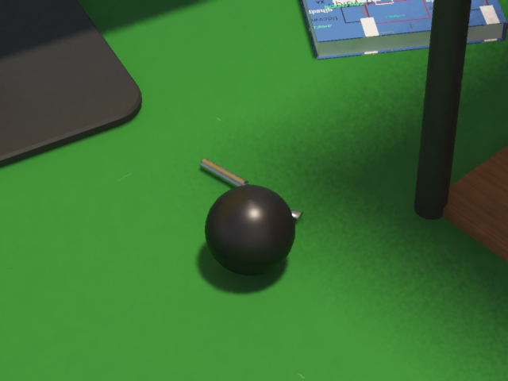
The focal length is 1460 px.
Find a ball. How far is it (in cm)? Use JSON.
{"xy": [250, 229], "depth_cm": 88.5}
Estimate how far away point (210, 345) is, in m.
0.884
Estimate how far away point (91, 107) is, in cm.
102.4
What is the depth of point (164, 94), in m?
1.048
